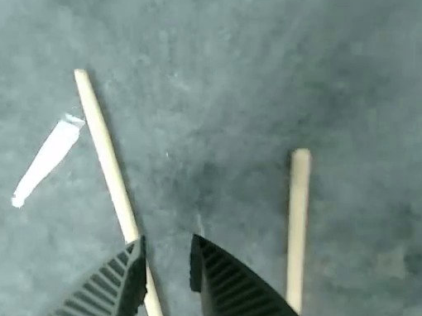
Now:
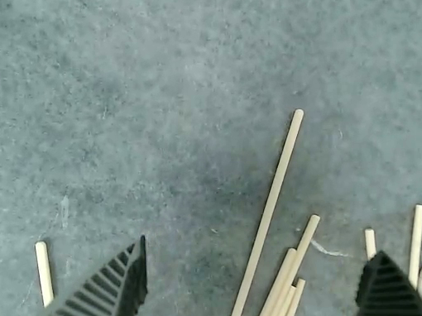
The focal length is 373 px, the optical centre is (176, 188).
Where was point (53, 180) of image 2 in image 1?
[339, 40]
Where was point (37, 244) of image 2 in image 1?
[295, 151]
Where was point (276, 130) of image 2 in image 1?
out of view
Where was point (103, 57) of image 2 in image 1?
out of view
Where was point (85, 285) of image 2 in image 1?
on the gripper
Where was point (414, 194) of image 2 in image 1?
out of view
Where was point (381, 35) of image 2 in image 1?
out of view
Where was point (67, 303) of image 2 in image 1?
on the gripper
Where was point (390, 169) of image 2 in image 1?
out of view
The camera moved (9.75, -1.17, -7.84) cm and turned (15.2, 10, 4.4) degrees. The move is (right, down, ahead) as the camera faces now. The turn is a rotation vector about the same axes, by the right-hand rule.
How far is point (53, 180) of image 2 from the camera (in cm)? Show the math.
Match in image 1: (339, 40)
Lens distortion: small
Without the rotation = (339, 40) rotated by (-15.2, -10, -4.4) degrees = (251, 143)
Shift in x = 251 - 53 = 198 px
Pixels from centre = 251 - 176 = 75 px
Depth = (focal length * move right - pixels from centre * move ahead) / shift = (373 * 9.75 - 75 * (-7.84)) / 198 = (3636.75 - (-588)) / 198 = 4224.75 / 198 = 21.3 cm
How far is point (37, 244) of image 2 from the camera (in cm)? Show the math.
Match in image 1: (295, 151)
Lens distortion: small
Without the rotation = (295, 151) rotated by (-15.2, -10, -4.4) degrees = (227, 244)
Shift in x = 227 - 37 = 190 px
Pixels from centre = 227 - 176 = 51 px
Depth = (focal length * move right - pixels from centre * move ahead) / shift = (373 * 9.75 - 51 * (-7.84)) / 190 = (3636.75 - (-399.84)) / 190 = 4036.59 / 190 = 21.2 cm
